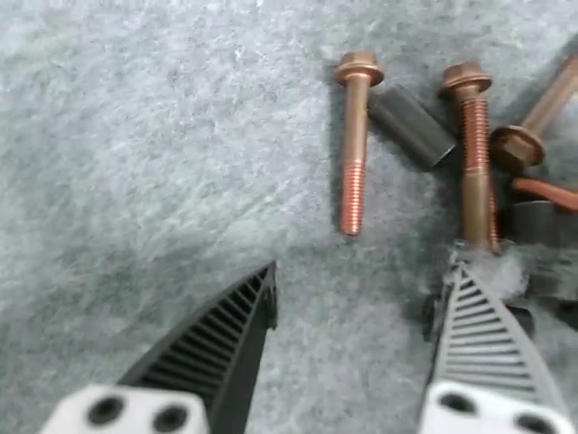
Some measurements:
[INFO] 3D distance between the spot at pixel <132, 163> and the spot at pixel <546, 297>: 176 mm
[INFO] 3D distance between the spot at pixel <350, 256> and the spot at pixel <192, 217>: 68 mm
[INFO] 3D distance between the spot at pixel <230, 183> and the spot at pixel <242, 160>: 11 mm
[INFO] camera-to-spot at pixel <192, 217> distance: 173 mm
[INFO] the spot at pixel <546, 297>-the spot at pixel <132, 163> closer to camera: the spot at pixel <546, 297>
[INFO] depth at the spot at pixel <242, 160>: 175 mm
